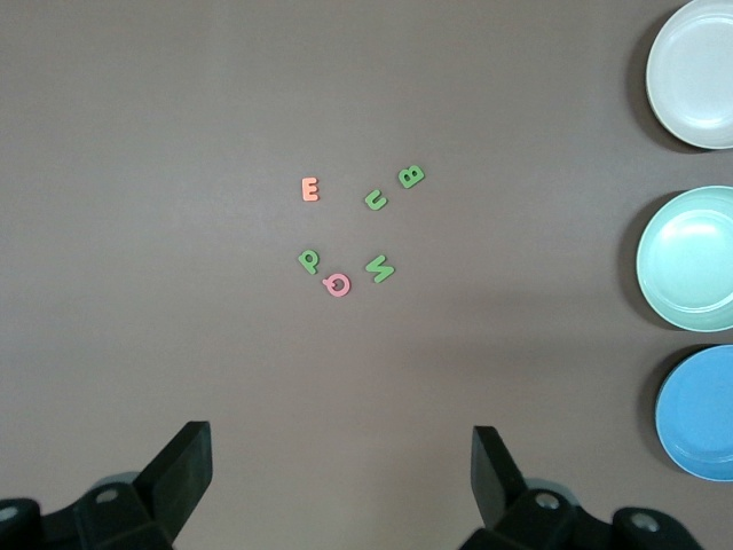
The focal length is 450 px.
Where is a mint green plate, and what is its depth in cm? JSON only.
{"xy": [685, 245], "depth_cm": 61.4}
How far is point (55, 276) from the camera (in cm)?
64.7
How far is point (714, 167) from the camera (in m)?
0.608
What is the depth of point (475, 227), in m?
0.625
